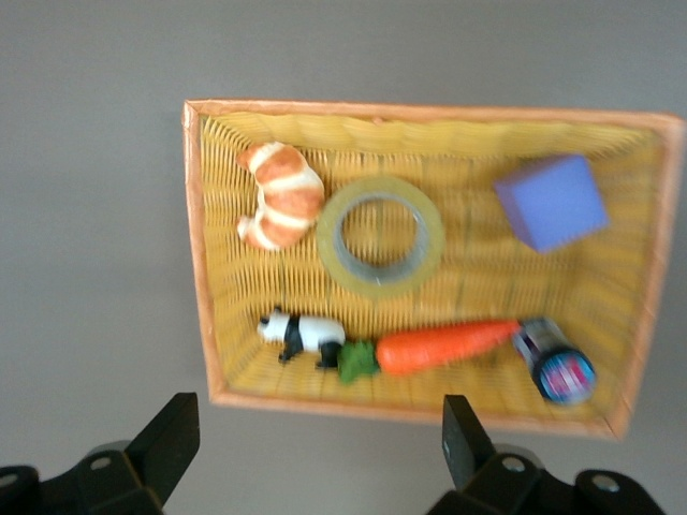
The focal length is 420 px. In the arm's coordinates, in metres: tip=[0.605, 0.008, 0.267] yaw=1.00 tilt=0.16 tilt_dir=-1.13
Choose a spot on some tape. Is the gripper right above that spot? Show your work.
Tape: pixel (373, 281)
Where the gripper would land: (356, 275)
Gap right in the picture ≈ 0.015 m
Gap up in the picture ≈ -0.006 m
Picture right, in the arm's axes = (cos(yaw), sin(yaw)) = (cos(1.00), sin(1.00)) = (0.540, 0.841)
Picture up, in the arm's axes = (-sin(yaw), cos(yaw)) = (-0.841, 0.540)
Move = gap right * picture right + gap up * picture up = 0.015 * (0.540, 0.841) + (-0.006) * (-0.841, 0.540) = (0.013, 0.009) m
Goal = tip + move = (0.605, 0.008) + (0.013, 0.009) = (0.618, 0.017) m
Length of the move = sqrt(0.013^2 + 0.009^2) = 0.016 m
Lined up (within 0.02 m)? 0.016 < 0.02, so yes
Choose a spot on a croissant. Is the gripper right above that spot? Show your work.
Croissant: pixel (290, 187)
Where the gripper would land: (356, 275)
Gap right in the picture ≈ -0.055 m
Gap up in the picture ≈ 0.082 m
Picture right, in the arm's axes = (cos(yaw), sin(yaw)) = (cos(1.00), sin(1.00)) = (0.540, 0.841)
Picture up, in the arm's axes = (-sin(yaw), cos(yaw)) = (-0.841, 0.540)
Move = gap right * picture right + gap up * picture up = -0.055 * (0.540, 0.841) + 0.082 * (-0.841, 0.540) = (-0.099, -0.002) m
Goal = tip + move = (0.605, 0.008) + (-0.099, -0.002) = (0.506, 0.006) m
Length of the move = sqrt((-0.099)^2 + (-0.002)^2) = 0.099 m
Lined up (within 0.02 m)? 0.099 >= 0.02, so no
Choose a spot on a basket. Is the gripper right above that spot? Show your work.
Basket: pixel (597, 284)
Where the gripper would land: (356, 275)
Gap right in the picture ≈ 0.225 m
Gap up in the picture ≈ -0.015 m
Picture right, in the arm's axes = (cos(yaw), sin(yaw)) = (cos(1.00), sin(1.00)) = (0.540, 0.841)
Picture up, in the arm's axes = (-sin(yaw), cos(yaw)) = (-0.841, 0.540)
Move = gap right * picture right + gap up * picture up = 0.225 * (0.540, 0.841) + (-0.015) * (-0.841, 0.540) = (0.134, 0.181) m
Goal = tip + move = (0.605, 0.008) + (0.134, 0.181) = (0.739, 0.189) m
Length of the move = sqrt(0.134^2 + 0.181^2) = 0.225 m
Lined up (within 0.02 m)? 0.225 >= 0.02, so no
